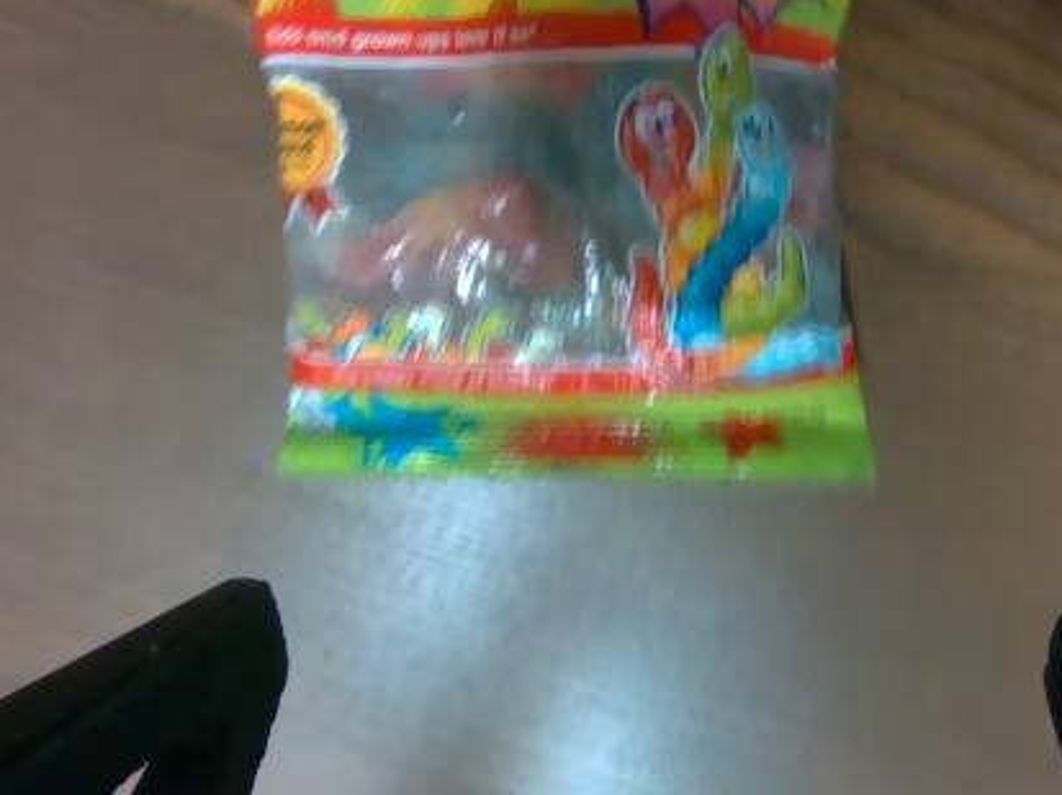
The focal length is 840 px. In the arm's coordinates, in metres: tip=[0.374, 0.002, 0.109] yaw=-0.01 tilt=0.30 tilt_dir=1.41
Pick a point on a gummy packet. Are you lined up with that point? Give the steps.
Gummy packet: at (546, 32)
Spot straight below the gripper: (634, 413)
Offset right in the image ~ -0.019 m
Offset up in the image ~ 0.081 m
Image right, in the arm's axes = (cos(yaw), sin(yaw)) = (cos(-0.01), sin(-0.01)) = (1.000, -0.010)
Image up, in the arm's axes = (-sin(yaw), cos(yaw)) = (0.010, 1.000)
Move = offset right * image right + offset up * image up = -0.019 * (1.000, -0.010) + 0.081 * (0.010, 1.000) = (-0.018, 0.081) m
Target = tip + move = (0.374, 0.002) + (-0.018, 0.081) = (0.356, 0.083) m
Distance to move = sqrt((-0.018)**2 + 0.081**2) = 0.083 m
Lined up (within 0.02 m)? 0.083 >= 0.02, so no
